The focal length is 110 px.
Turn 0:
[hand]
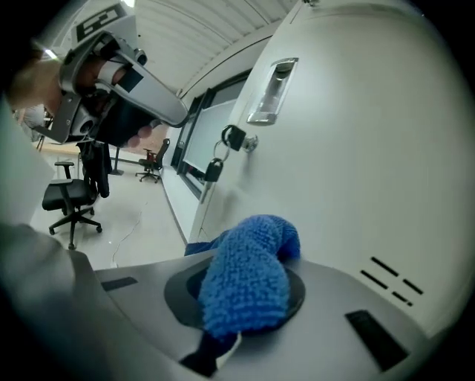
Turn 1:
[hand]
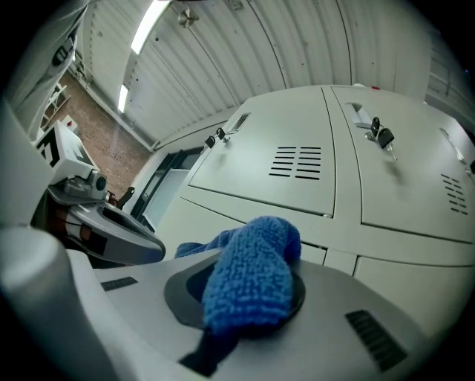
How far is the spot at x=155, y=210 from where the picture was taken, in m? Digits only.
1.92

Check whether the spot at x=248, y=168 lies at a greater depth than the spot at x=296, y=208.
yes

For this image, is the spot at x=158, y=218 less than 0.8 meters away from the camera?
no

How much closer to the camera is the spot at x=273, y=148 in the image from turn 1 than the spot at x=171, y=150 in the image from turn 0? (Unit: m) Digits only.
2.78

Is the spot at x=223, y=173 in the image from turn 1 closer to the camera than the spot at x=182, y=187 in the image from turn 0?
yes

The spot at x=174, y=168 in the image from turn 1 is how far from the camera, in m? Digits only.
2.51

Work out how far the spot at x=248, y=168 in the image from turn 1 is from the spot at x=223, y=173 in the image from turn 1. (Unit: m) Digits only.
0.05

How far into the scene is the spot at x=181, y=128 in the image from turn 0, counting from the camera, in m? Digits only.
2.82

